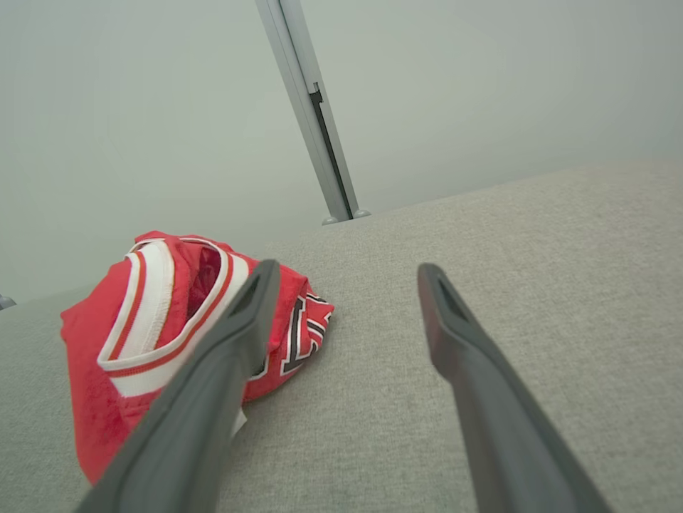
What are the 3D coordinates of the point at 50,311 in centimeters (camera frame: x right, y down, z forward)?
(-39.7, 7.5, 47.7)

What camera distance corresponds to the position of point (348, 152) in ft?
2.19

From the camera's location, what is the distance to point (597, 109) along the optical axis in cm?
57.2

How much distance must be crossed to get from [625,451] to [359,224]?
31.9 centimetres

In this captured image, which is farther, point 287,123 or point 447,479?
point 287,123

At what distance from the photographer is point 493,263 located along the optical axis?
27.3cm

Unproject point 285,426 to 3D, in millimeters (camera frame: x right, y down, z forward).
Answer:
(-33, 99, 205)

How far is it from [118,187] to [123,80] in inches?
8.81

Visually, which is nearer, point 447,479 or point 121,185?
point 447,479

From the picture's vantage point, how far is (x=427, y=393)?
19.5cm

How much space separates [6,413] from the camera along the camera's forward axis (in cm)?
29.2

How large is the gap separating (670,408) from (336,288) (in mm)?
222

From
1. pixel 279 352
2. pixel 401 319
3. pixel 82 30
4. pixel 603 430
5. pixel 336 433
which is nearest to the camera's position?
pixel 603 430

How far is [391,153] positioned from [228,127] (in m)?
0.32

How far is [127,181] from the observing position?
74.6 centimetres

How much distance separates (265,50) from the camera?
59.2cm

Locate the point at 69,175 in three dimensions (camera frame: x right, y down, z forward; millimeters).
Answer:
(-587, -175, 751)

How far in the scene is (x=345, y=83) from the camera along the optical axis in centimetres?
60.4

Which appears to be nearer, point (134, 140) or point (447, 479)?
point (447, 479)

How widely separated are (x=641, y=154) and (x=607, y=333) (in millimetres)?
607

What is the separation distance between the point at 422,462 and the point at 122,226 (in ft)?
2.80

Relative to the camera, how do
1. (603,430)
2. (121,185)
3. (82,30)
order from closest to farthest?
(603,430), (82,30), (121,185)

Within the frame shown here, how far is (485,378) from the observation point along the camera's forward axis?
0.07m
